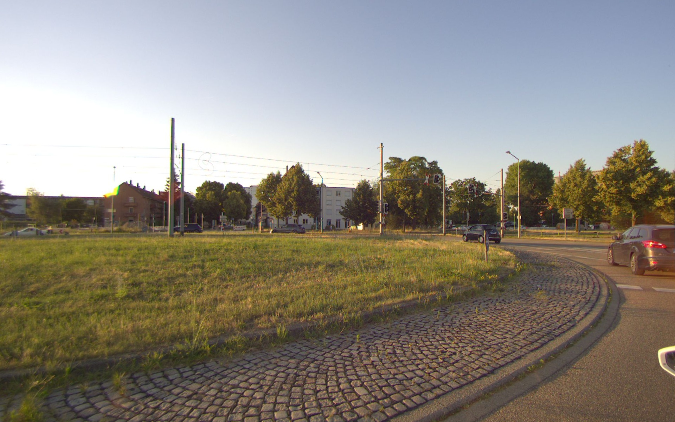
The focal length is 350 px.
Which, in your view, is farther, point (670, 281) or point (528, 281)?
point (670, 281)

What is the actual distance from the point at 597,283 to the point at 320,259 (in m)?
6.86

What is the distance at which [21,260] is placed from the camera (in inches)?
331

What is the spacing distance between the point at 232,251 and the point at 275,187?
170 ft

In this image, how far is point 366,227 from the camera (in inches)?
2706

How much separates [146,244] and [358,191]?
56.4 meters

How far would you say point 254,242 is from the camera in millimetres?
15110

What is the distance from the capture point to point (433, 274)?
765cm

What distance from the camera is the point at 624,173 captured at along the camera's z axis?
3511cm

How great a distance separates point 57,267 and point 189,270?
112 inches

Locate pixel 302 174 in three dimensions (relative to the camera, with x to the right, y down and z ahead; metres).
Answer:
(-6.89, -6.86, 63.28)

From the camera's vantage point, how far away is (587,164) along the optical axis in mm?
46014

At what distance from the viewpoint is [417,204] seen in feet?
182

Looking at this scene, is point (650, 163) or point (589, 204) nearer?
point (650, 163)

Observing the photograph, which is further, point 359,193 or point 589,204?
point 359,193

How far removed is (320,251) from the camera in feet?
39.8

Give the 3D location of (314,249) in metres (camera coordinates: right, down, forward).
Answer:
(-0.96, 1.28, 12.77)

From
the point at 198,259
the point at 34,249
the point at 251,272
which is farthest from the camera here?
the point at 34,249

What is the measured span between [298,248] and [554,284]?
8476mm

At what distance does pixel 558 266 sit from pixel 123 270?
12203 mm

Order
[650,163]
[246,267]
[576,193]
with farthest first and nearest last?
[576,193], [650,163], [246,267]

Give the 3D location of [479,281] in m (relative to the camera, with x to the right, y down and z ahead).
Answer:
(2.97, 1.39, 7.38)

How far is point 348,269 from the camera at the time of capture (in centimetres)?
847
